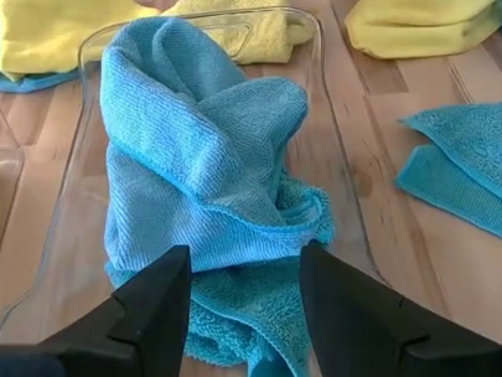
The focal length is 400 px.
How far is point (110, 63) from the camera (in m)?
0.244
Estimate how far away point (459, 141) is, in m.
0.317
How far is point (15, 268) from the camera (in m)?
0.307
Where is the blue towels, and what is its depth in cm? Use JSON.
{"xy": [198, 156], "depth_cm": 21.8}
